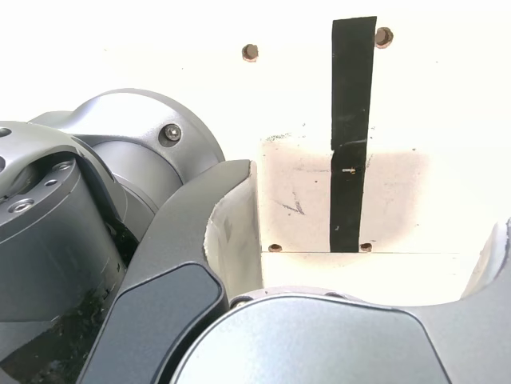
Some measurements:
Before I do anything, I need to know how wide the black strip at [352, 34] is. Reply in plain English.
About 0.019 m, judging by the image.
Guess how far the black strip at [352, 34] is from the lens. Reply in plain English.
It's roughly 0.148 m from the lens.
